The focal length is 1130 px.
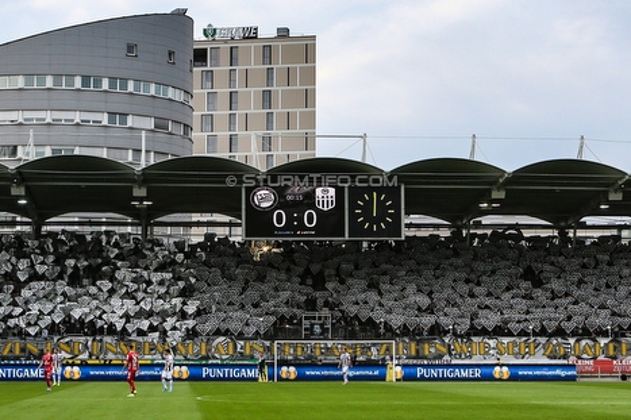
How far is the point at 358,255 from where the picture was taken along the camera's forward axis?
218ft

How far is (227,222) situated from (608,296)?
72.7 ft

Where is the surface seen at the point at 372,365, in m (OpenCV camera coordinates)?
(2.86, 7.84, 57.19)

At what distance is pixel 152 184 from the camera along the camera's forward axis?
60094 millimetres

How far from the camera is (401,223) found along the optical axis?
55167 millimetres

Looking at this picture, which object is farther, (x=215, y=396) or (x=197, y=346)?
(x=197, y=346)

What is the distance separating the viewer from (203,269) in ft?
212

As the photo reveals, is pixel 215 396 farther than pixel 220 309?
No

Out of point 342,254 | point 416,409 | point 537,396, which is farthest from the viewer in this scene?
point 342,254

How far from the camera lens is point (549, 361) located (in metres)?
57.4

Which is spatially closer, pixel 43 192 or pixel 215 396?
pixel 215 396

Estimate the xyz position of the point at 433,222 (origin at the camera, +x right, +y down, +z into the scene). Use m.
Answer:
(7.85, 0.81, 75.37)

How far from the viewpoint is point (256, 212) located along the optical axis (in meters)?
55.7

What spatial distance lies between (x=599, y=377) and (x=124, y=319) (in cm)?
2472

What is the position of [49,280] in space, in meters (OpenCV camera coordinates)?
(-14.82, 3.91, 62.87)

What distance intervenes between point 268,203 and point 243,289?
9242 mm

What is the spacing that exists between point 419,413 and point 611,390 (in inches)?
645

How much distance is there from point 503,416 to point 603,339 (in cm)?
3536

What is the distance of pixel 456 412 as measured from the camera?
27341 millimetres

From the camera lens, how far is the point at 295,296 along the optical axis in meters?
63.3

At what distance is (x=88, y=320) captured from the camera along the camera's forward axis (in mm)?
59926

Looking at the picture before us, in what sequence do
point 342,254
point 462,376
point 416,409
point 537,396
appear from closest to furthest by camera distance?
1. point 416,409
2. point 537,396
3. point 462,376
4. point 342,254

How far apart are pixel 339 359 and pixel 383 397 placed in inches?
814
